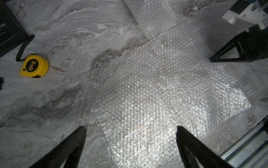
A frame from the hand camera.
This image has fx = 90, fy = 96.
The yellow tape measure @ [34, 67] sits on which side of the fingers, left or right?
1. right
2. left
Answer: 2. left
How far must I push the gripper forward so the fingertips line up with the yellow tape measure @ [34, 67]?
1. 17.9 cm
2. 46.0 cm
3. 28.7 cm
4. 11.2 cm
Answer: 1. 17.9 cm
